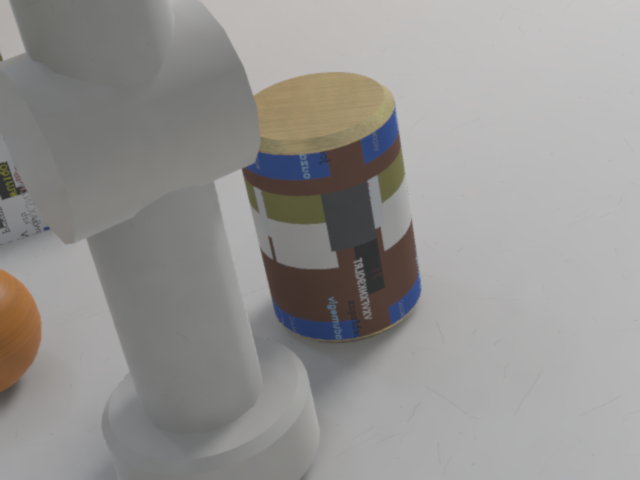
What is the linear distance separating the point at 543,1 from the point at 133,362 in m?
0.521

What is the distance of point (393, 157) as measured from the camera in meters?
0.512

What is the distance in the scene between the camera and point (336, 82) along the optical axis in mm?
531

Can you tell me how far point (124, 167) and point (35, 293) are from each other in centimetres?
27.2

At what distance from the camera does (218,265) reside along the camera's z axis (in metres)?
0.428

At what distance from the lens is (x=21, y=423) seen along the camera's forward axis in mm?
536

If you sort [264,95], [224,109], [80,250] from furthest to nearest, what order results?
[80,250] > [264,95] > [224,109]

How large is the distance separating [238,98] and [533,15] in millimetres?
490

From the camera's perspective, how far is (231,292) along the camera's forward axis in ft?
1.444

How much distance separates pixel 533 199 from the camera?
2.053 feet

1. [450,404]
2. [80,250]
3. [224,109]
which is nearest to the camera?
[224,109]

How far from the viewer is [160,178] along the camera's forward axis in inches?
15.39

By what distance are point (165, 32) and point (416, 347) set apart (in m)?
0.215

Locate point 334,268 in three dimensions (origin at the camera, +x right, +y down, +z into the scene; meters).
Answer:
(0.007, 0.013, 0.519)

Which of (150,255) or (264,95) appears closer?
(150,255)

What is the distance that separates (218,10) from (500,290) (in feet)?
1.562

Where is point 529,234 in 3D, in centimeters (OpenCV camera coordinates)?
(10.9, -0.3, 59.8)

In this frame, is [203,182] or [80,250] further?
[80,250]

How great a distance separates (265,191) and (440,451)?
13.6cm

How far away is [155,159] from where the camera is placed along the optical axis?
0.385m

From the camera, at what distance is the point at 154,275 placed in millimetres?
415

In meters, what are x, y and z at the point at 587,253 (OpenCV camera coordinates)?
(0.134, 0.007, 0.575)

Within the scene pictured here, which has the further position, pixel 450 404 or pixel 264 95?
pixel 264 95
